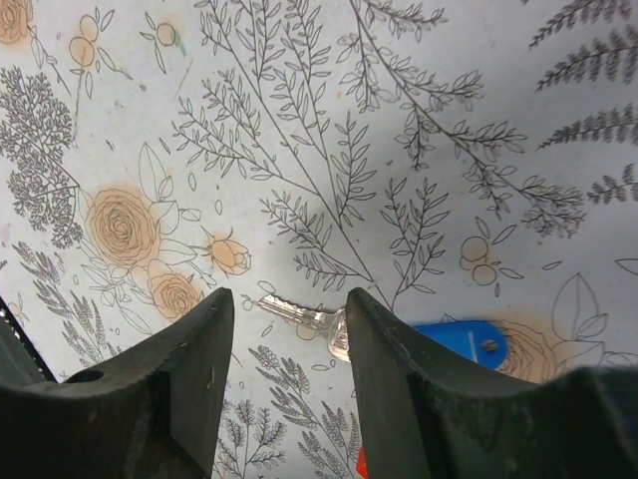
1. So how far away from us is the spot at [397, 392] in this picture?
79 millimeters
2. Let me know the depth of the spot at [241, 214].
178 millimeters
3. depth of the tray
I can't spot any tray.
